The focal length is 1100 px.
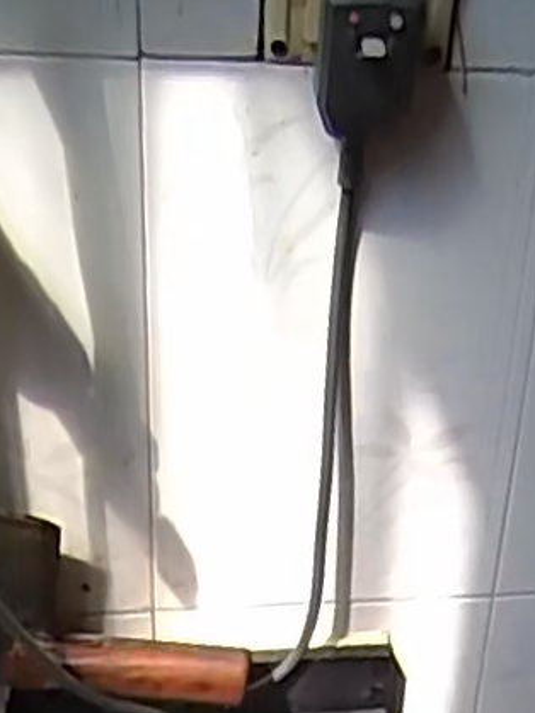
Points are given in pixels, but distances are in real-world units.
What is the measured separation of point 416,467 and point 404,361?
0.065 meters

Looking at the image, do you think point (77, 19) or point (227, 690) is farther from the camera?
point (77, 19)

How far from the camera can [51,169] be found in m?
0.511

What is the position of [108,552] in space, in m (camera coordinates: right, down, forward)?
(-0.086, 0.107, 0.599)

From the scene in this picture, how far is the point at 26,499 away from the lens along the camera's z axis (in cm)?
58.4

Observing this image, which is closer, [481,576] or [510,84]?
[510,84]

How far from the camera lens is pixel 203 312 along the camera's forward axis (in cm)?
55.6

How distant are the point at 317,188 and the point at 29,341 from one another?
0.161m

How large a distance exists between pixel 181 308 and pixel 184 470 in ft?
0.297

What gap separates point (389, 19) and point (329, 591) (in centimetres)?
32.1

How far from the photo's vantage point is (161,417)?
574mm

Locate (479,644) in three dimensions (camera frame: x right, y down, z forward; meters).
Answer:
(0.128, 0.173, 0.645)

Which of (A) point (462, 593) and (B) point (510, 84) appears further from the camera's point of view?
(A) point (462, 593)

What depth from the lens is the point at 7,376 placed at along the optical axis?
565mm

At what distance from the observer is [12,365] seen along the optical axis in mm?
562

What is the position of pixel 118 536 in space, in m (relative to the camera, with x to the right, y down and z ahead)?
(-0.080, 0.098, 0.595)

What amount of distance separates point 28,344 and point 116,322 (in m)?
0.046

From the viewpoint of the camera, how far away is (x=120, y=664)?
0.578 meters

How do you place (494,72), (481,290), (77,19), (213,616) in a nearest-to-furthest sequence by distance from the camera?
(494,72) → (481,290) → (213,616) → (77,19)

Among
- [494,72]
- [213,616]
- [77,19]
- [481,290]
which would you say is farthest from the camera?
[77,19]

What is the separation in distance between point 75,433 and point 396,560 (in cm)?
19.6

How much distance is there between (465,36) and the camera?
499 millimetres

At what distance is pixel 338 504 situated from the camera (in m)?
0.602
